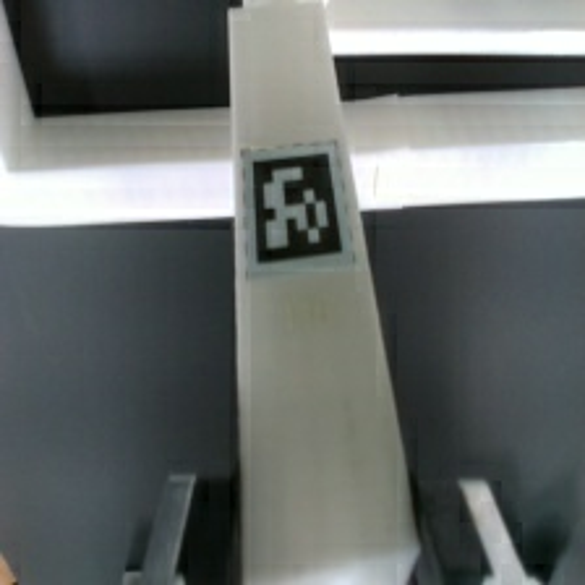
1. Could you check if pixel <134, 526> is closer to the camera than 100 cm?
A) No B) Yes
B)
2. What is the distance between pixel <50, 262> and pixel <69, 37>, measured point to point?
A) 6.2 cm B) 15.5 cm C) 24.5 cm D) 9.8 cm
D)
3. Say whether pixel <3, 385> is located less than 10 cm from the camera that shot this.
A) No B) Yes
A)
